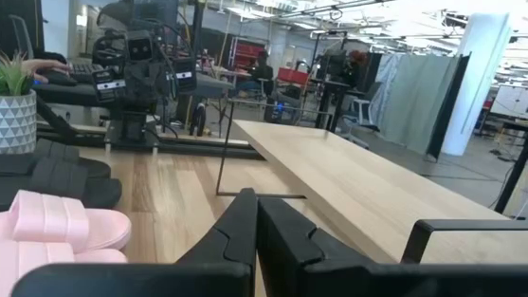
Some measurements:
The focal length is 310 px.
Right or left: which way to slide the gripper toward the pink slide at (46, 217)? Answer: left
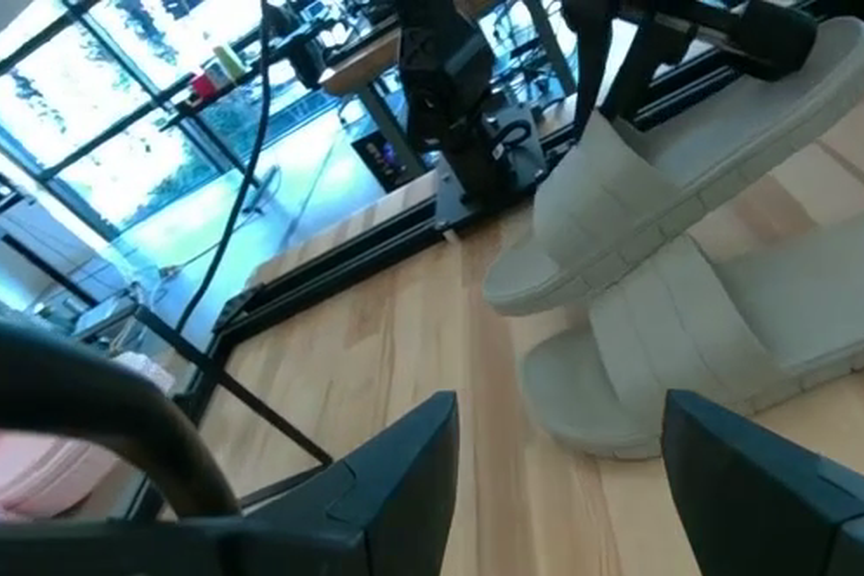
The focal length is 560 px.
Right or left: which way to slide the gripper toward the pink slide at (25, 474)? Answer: left
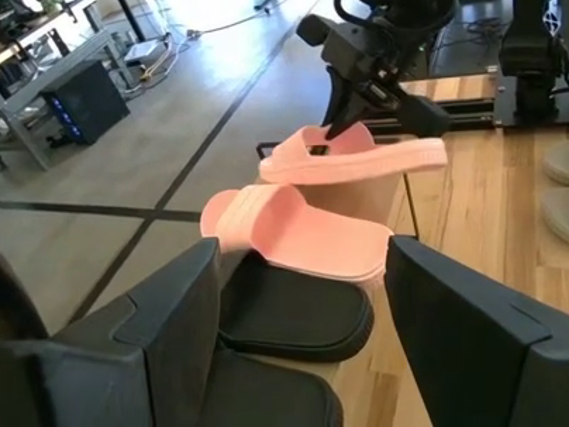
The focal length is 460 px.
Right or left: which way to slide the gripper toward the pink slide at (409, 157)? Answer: right
